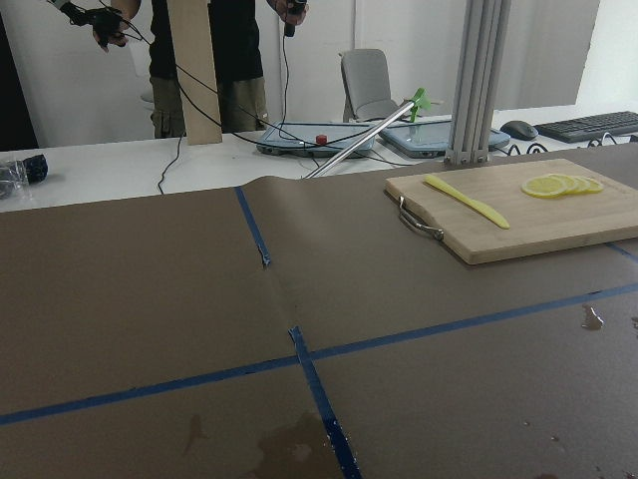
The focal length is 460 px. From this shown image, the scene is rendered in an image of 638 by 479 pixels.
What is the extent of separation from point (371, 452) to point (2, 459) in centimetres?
24.4

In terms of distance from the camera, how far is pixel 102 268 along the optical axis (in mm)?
511

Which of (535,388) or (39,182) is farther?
(39,182)

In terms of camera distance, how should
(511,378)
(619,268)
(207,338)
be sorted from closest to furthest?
(511,378) → (207,338) → (619,268)

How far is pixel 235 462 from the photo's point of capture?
301 mm

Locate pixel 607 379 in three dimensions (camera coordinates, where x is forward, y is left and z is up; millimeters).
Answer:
(363, -227, -108)

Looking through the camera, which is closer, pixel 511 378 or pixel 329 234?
pixel 511 378

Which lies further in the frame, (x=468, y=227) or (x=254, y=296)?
(x=468, y=227)

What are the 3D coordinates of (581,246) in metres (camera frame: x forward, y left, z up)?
(0.547, -0.310, -0.006)

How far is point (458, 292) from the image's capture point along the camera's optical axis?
46.7 cm

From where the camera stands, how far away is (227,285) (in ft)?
1.576

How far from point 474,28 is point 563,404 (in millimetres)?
562

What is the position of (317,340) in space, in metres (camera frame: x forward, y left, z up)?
(0.405, 0.002, -0.086)

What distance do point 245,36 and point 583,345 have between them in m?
1.452

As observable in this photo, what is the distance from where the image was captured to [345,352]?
0.392m

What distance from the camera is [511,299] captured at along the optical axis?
0.457 m

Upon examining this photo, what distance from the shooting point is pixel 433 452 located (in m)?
0.307

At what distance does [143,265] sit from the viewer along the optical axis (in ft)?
1.696

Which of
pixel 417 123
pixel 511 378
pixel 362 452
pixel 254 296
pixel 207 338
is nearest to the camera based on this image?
pixel 362 452

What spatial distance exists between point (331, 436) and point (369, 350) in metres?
0.093

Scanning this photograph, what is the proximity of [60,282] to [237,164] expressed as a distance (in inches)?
26.93

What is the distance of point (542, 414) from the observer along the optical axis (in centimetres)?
33.3

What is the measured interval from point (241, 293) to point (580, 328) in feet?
1.048
